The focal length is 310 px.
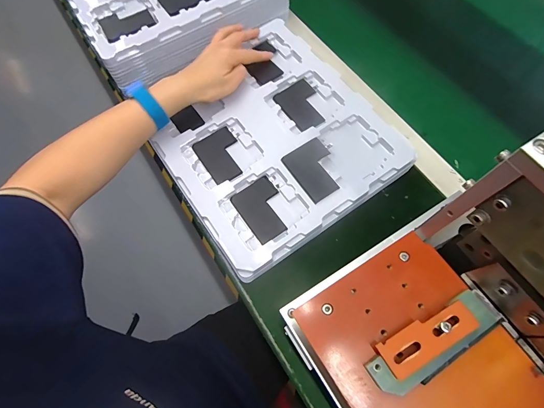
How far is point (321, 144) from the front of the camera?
40.8 cm

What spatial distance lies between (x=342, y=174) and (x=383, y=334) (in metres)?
0.210

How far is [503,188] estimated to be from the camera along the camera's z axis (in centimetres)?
18.8

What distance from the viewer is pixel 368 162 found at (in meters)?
0.410

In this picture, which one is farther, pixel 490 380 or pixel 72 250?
pixel 72 250

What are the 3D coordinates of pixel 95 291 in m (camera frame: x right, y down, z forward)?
(-0.474, 0.235, 0.816)

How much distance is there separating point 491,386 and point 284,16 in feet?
1.893

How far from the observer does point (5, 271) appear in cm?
22.4

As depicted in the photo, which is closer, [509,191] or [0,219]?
[509,191]

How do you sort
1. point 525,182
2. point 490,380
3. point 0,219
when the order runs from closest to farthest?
point 525,182 → point 490,380 → point 0,219

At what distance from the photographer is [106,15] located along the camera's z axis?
0.487m

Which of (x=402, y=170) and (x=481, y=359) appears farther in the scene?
(x=402, y=170)

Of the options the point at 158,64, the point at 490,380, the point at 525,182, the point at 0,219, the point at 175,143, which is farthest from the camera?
the point at 158,64

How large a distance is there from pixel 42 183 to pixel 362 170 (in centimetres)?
37.4

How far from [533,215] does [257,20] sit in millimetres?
493

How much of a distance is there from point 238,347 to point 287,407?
12.6 centimetres

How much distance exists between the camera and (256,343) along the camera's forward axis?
0.555m

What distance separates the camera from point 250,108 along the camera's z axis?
0.445m

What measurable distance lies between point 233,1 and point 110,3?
196 mm

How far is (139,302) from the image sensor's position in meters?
0.872

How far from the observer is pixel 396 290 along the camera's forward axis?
0.268 meters

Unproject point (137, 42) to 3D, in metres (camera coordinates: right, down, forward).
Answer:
(-0.199, -0.238, 0.459)

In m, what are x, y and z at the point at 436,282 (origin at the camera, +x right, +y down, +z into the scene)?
(0.144, 0.069, 0.268)
